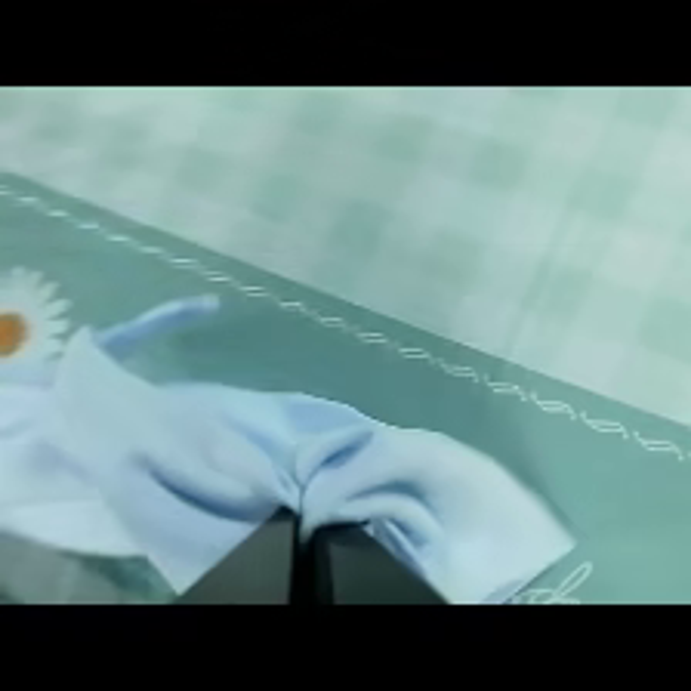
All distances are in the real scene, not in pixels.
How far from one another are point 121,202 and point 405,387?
308 millimetres

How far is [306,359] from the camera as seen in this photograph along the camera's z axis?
0.546 metres

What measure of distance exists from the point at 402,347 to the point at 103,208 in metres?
0.303

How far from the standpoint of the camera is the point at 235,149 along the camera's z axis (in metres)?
0.611

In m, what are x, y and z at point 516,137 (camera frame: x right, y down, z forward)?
(0.167, -0.191, 0.547)

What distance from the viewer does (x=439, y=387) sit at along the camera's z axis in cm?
51.8

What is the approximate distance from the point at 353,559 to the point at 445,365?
15.12 inches

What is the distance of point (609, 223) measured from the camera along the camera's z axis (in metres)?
0.514

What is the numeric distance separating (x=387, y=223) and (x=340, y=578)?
0.451 metres

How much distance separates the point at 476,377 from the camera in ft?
1.682

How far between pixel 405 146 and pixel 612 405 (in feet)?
0.845

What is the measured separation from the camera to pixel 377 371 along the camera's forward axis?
0.532 meters

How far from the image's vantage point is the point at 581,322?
19.84 inches

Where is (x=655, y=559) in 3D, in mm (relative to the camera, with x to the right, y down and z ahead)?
(229, 113, 457)

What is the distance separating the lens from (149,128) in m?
0.638

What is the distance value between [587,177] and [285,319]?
24.9 centimetres

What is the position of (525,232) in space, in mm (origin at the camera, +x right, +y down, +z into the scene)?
(169, -113, 529)

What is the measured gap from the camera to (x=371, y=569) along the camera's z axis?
147mm
